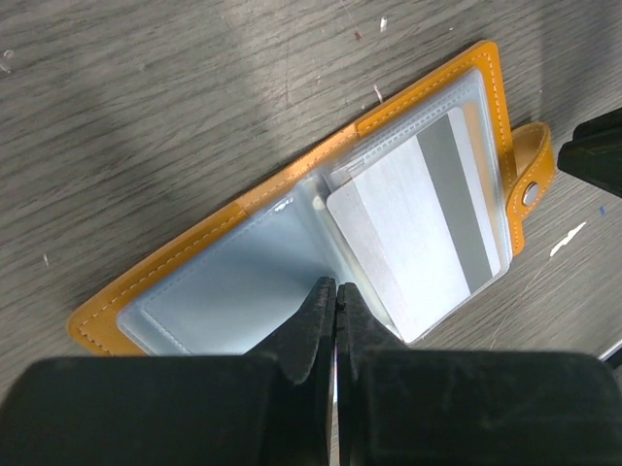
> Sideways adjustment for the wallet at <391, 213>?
Right by 1.9 cm
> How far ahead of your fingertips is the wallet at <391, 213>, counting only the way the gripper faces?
Roughly 1.4 cm
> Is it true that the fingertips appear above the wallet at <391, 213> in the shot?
No
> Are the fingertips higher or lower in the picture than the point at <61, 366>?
Higher
